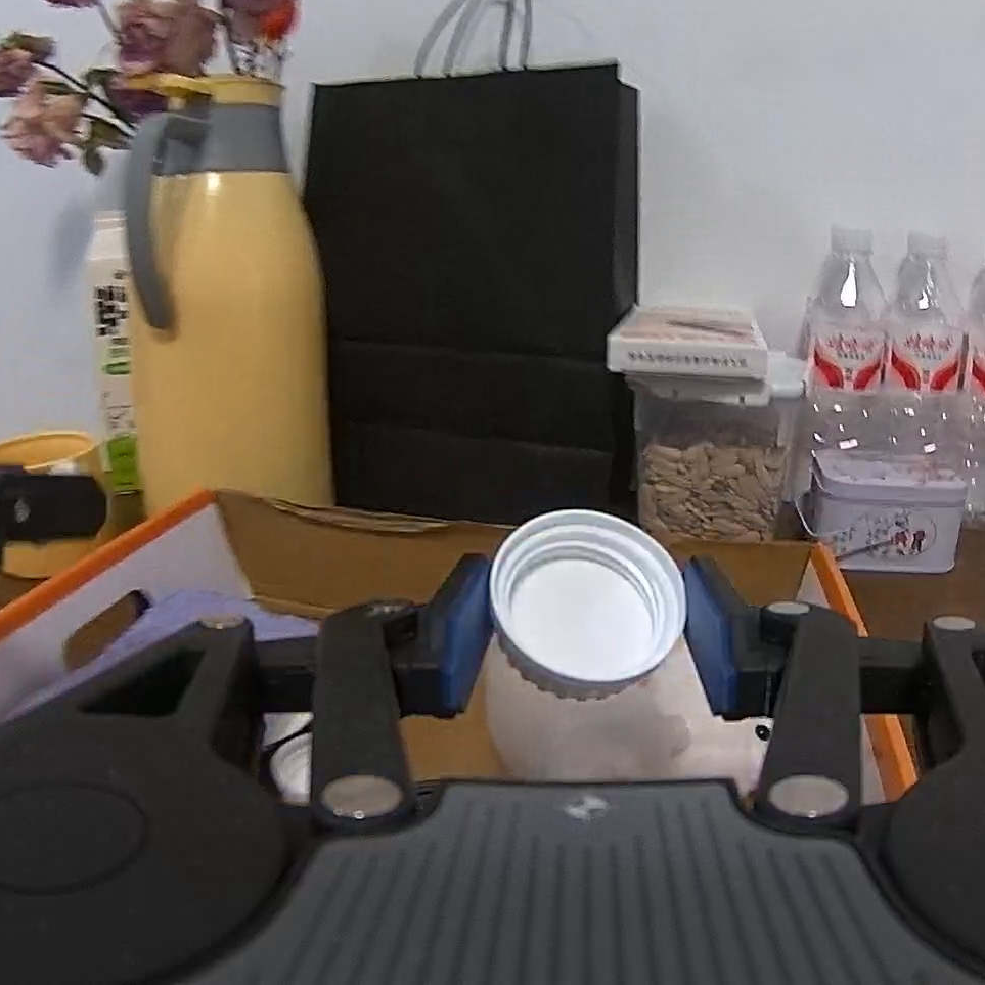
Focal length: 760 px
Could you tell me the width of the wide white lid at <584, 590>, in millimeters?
It measures about 31 mm.

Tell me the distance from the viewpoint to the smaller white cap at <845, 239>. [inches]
21.2 in from the camera.

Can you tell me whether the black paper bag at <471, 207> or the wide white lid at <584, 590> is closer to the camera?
The wide white lid, by the look of it.

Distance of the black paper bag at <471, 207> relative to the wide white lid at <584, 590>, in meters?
About 0.430 m.

